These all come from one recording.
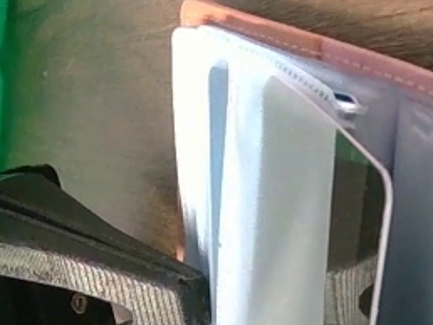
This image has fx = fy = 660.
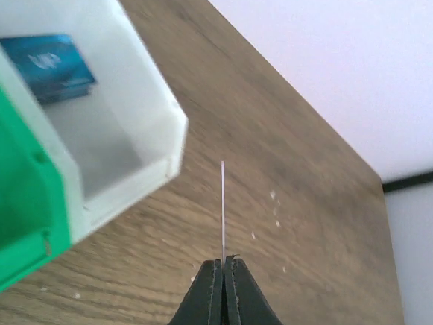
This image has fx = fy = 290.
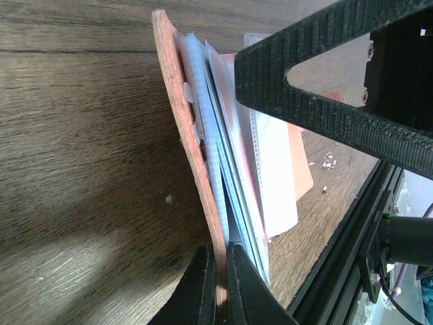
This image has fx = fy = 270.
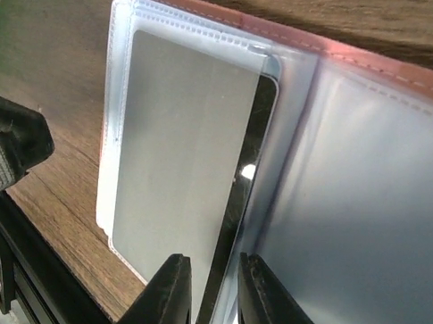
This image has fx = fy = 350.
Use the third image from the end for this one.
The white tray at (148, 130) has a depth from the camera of 28.1 centimetres.
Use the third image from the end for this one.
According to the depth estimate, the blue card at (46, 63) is 25.7 centimetres from the camera.
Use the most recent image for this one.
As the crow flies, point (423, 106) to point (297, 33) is 3.3 centimetres.
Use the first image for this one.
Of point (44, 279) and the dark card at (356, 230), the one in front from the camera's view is the dark card at (356, 230).
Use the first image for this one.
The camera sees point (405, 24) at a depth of 11.0 centimetres.
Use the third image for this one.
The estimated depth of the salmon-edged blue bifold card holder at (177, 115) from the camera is 7.1 centimetres.
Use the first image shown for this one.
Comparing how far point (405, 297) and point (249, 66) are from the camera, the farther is point (249, 66).
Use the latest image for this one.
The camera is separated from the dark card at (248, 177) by 8.5 centimetres.
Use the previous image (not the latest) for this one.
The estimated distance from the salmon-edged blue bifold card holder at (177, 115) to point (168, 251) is 6.9 centimetres.
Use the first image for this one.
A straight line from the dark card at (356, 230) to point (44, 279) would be 9.9 centimetres long.
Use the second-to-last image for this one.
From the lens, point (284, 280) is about 18.7 centimetres away.
